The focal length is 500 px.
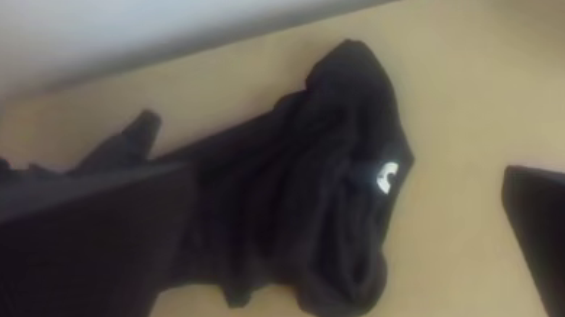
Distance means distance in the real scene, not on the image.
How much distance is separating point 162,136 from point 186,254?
0.177 metres

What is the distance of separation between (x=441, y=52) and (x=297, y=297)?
0.887 feet

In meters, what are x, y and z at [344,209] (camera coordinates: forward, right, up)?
(0.400, 0.049, -0.041)

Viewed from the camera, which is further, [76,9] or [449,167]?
[76,9]

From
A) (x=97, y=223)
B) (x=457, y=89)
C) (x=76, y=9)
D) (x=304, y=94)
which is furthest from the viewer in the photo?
(x=76, y=9)

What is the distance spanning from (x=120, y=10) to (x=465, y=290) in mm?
693

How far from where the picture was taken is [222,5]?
0.745 metres

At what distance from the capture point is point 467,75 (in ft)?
1.440

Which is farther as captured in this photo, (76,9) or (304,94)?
(76,9)

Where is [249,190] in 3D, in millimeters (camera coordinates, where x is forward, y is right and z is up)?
(476, -31, -31)

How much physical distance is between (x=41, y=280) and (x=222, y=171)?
45.4cm

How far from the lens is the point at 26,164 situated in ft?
2.493

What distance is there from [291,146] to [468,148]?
0.162m

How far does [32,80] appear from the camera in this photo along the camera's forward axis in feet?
3.417

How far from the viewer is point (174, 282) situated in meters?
0.487

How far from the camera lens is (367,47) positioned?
46.9cm

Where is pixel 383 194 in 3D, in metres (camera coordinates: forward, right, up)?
(0.412, 0.083, -0.031)

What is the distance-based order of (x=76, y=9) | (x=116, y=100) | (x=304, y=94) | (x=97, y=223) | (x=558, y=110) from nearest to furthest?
(x=97, y=223) < (x=558, y=110) < (x=304, y=94) < (x=116, y=100) < (x=76, y=9)

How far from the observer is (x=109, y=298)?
0.265ft

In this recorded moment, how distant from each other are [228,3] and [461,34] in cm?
40.3

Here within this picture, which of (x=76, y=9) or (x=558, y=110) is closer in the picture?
(x=558, y=110)

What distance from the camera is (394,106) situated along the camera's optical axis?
445mm

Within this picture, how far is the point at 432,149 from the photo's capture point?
0.423m
